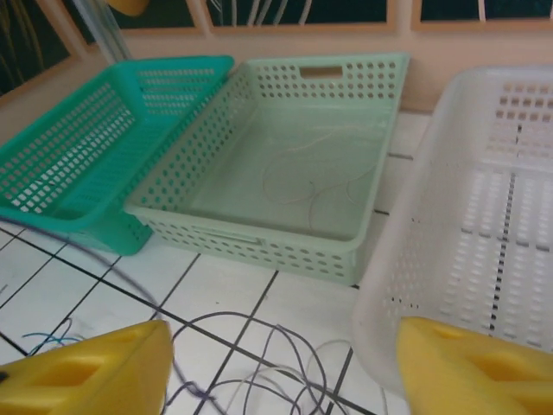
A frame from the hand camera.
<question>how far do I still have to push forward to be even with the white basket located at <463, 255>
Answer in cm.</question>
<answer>Roughly 20.8 centimeters.</answer>
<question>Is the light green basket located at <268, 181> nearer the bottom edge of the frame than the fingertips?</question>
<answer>No.</answer>
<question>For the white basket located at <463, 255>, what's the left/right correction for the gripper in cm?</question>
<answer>17.9 centimeters right to line up with the white basket located at <463, 255>.</answer>
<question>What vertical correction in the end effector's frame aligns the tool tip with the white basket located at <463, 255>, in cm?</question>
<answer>The up/down offset of the white basket located at <463, 255> from the tool axis, in the gripper's frame, is 11.3 centimeters down.</answer>
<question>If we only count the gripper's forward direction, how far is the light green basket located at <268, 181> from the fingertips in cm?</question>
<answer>The light green basket located at <268, 181>: 36.1 centimeters.</answer>
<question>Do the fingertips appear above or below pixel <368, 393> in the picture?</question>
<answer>The fingertips appear above pixel <368, 393> in the picture.</answer>
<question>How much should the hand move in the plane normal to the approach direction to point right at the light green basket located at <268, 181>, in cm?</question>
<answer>In the gripper's frame, pointing the fingers straight at the light green basket located at <268, 181> calls for a shift of 1.4 centimeters left and 9.8 centimeters down.</answer>
